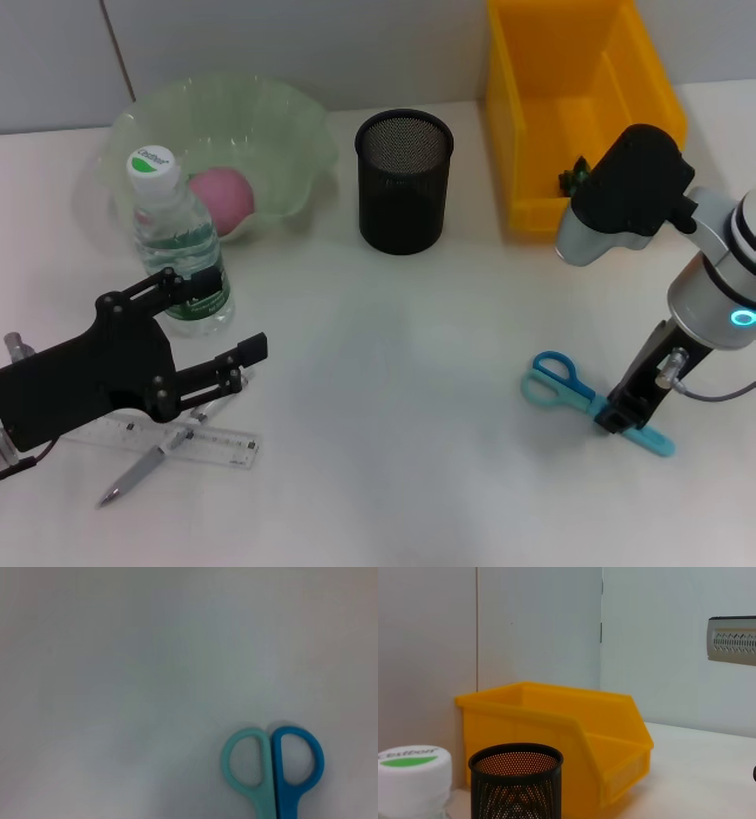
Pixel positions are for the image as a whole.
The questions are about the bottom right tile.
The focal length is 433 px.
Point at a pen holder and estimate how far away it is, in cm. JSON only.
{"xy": [516, 780], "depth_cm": 34.8}
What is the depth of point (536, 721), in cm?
48.5
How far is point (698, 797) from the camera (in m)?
0.553
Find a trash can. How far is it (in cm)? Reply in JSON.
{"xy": [565, 726], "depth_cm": 46.5}
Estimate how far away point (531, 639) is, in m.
0.690
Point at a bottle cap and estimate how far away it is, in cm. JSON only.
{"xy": [409, 775], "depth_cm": 16.2}
